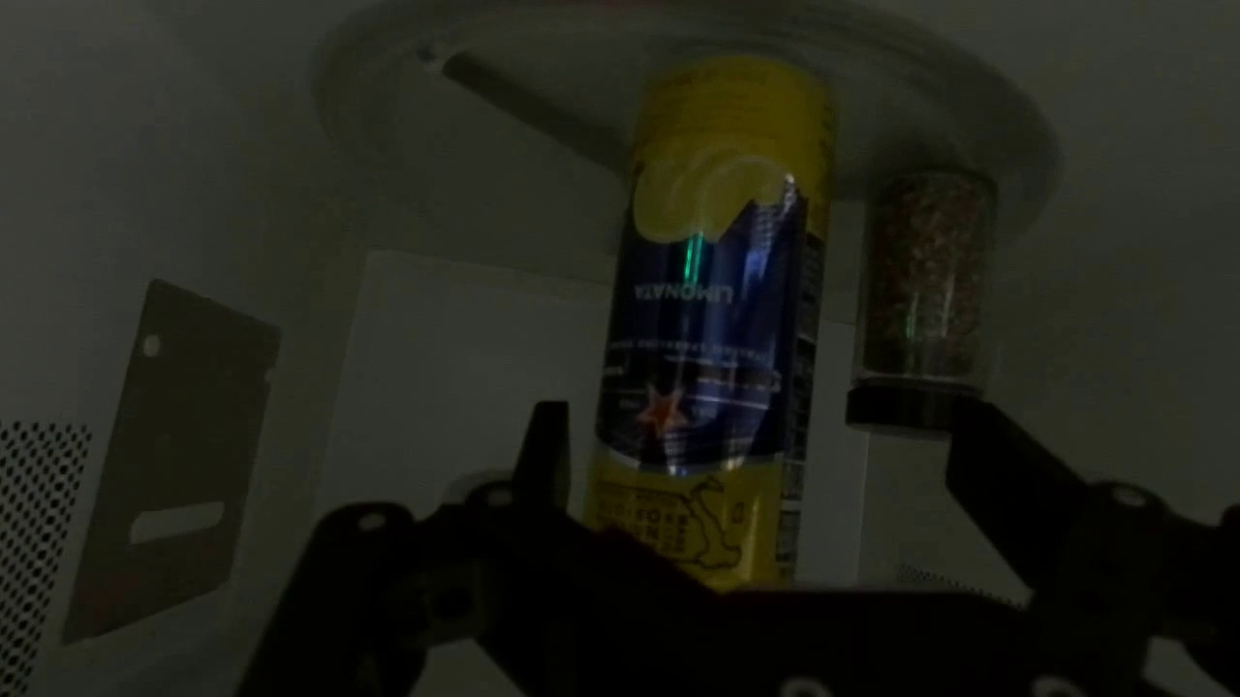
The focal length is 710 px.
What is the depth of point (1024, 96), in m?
0.187
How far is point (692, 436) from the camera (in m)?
0.167
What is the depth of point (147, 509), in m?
0.255
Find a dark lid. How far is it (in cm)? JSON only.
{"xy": [913, 406], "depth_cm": 22.7}
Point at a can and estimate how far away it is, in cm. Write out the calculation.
Position in the image: (708, 310)
Edge pixels: (611, 306), (816, 332)
Size in pixels = sqrt((816 - 611)^2 + (332 - 306)^2) = 207 px
True size: about 5.4 cm
Depth = focal length * true size / size in pixels = 710 * 5.4 / 207 = 18.5 cm
